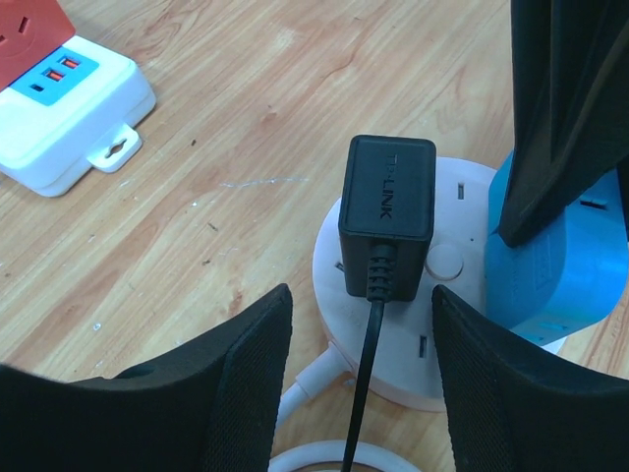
distance from the surface at (406, 261) to the surface at (368, 48) is roughly 7 in
Looking through the camera, the surface at (406, 261) is about 5 in away.
Measured from the camera, the surface at (477, 400) is 3 in away.
Looking through the camera, the surface at (246, 99) is about 10 in away.
The surface at (386, 257) is at a depth of 4 in.
Measured from the camera, the farther of the surface at (98, 334) and the surface at (101, 401) is the surface at (98, 334).
As the crow flies, the surface at (477, 400) to the surface at (246, 99) is 8 in.
